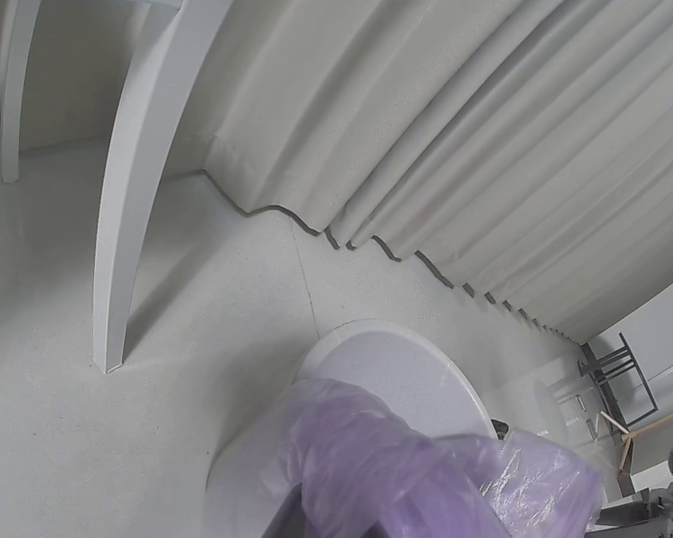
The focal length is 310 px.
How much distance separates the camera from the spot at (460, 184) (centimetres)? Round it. Around 77 centimetres
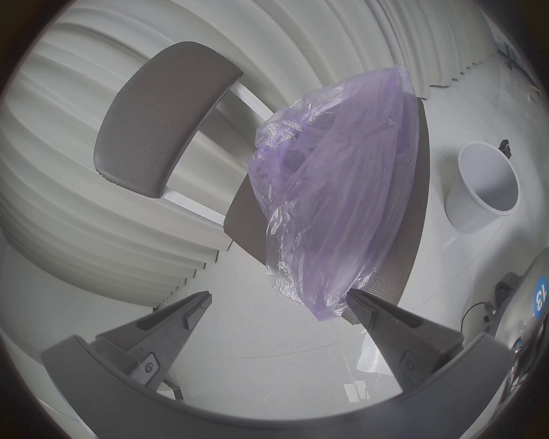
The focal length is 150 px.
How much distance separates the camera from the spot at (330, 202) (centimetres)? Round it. Around 13 centimetres
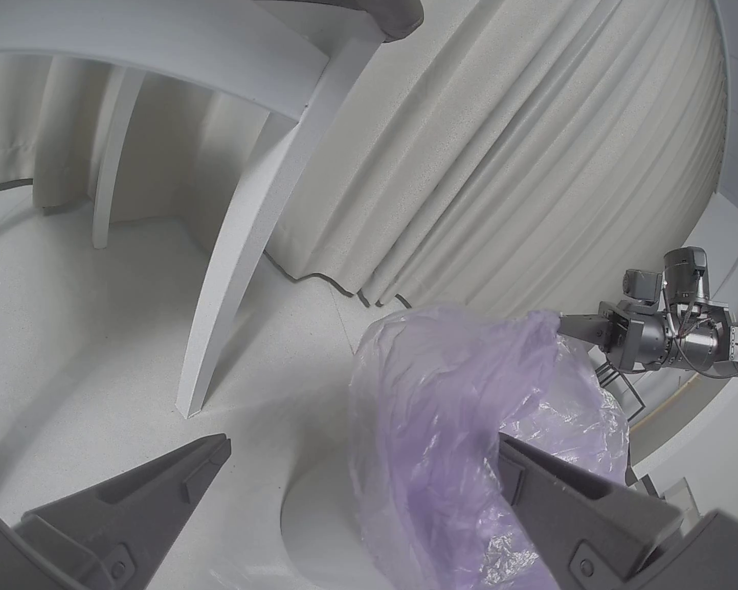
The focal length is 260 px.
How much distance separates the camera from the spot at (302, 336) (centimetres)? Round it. Around 53 centimetres
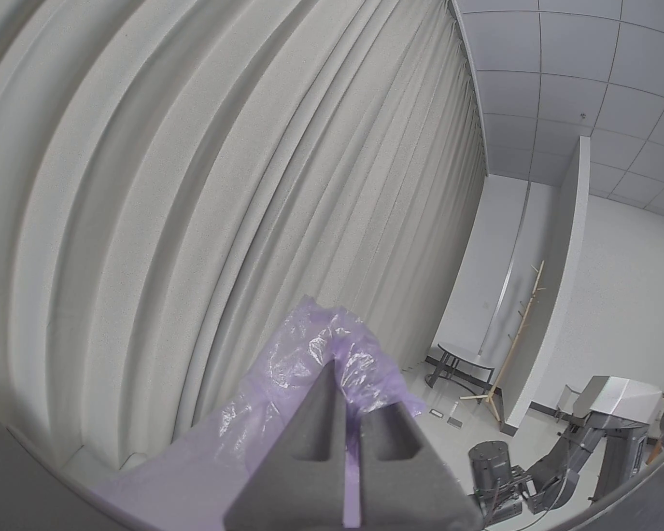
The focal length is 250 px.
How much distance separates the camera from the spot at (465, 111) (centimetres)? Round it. Around 184 centimetres
